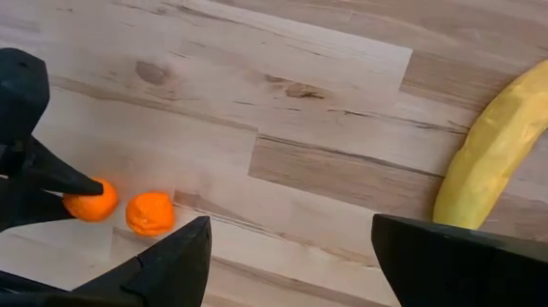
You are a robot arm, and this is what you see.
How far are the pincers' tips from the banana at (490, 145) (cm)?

Approx. 19.3 centimetres.

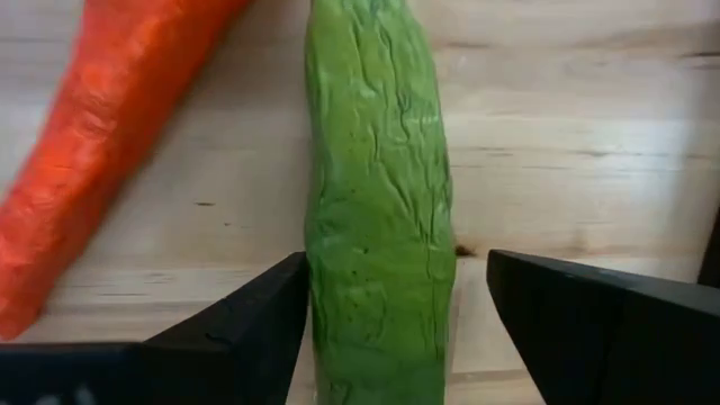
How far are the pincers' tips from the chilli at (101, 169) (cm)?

Approx. 8.2 centimetres.

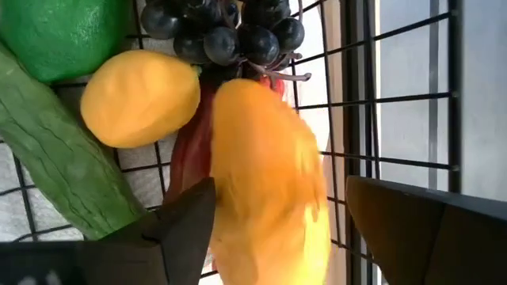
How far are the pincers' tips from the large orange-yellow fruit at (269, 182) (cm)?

Approx. 0.9 centimetres.

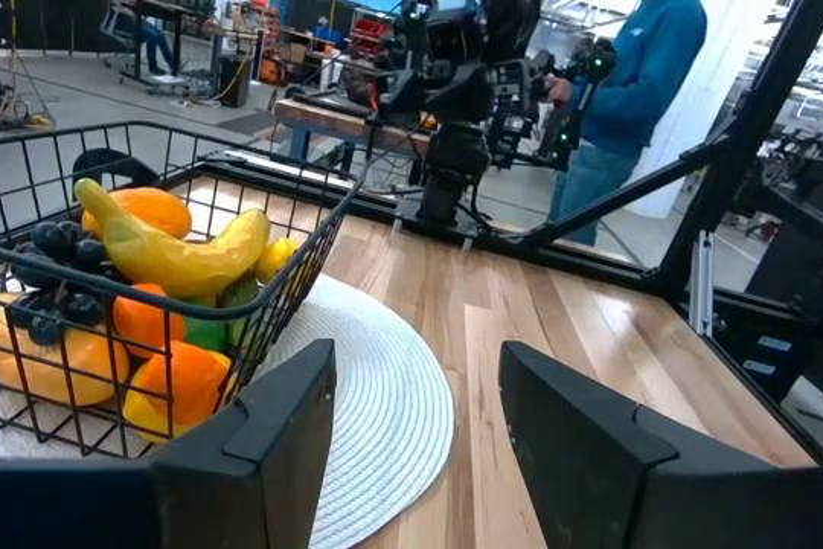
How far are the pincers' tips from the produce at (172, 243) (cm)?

Approx. 27.1 centimetres.

